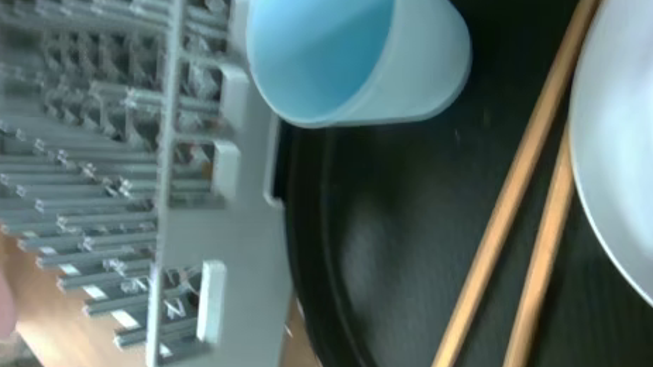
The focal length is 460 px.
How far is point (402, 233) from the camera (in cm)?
25.6
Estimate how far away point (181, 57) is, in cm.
22.2
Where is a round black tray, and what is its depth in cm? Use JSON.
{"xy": [394, 185], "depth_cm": 25.8}
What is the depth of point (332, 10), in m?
0.202
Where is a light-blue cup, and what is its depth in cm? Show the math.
Location: (360, 44)
Endpoints: (248, 54), (470, 54)
Size in pixels = 470 - 248 = 222 px
Actual size ≈ 10.1 cm
Depth = focal length × actual size / size in pixels = 460 × 10.1 / 222 = 20.9 cm
